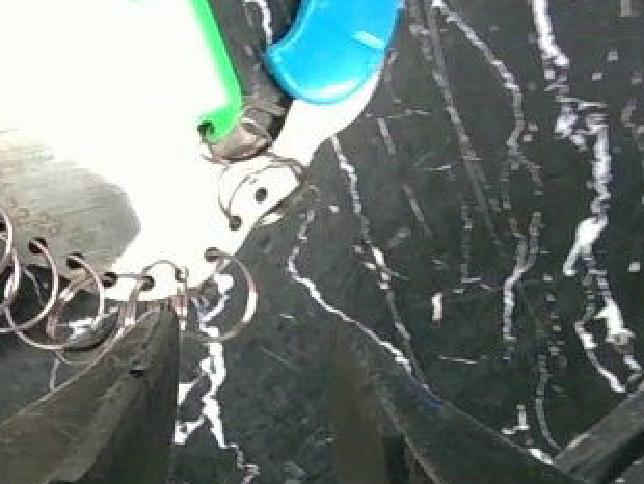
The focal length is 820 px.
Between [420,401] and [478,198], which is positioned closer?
[420,401]

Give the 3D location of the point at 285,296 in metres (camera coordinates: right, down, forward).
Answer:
(-0.010, 0.015, 0.223)

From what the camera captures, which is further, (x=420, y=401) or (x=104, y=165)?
(x=104, y=165)

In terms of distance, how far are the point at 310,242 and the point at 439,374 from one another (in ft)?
0.230

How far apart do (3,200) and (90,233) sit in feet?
0.071

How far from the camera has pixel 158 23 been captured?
18.1 centimetres

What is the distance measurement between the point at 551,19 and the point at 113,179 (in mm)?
139

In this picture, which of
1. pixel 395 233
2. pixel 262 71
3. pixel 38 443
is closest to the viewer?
pixel 38 443

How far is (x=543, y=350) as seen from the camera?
11.18 inches

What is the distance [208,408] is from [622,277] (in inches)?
6.22

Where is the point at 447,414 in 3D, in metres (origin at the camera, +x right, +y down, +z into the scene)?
(0.015, 0.021, 0.099)

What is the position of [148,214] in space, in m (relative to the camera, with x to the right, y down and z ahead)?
(-0.042, -0.007, 0.194)

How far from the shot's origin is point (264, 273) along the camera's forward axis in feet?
0.716

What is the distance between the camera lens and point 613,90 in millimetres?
266

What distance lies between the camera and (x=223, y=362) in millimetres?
219

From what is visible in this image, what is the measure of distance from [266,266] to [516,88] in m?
0.093

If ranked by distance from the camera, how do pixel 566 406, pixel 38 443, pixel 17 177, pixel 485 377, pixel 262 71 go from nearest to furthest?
pixel 38 443 < pixel 17 177 < pixel 262 71 < pixel 485 377 < pixel 566 406

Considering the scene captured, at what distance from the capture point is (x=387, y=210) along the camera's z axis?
0.233 meters

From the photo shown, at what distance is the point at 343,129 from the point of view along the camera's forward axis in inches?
8.59

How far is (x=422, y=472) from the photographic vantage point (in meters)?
0.079

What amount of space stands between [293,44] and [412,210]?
0.065 metres

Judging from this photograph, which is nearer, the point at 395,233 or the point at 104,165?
the point at 104,165

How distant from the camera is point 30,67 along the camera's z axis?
6.68 inches
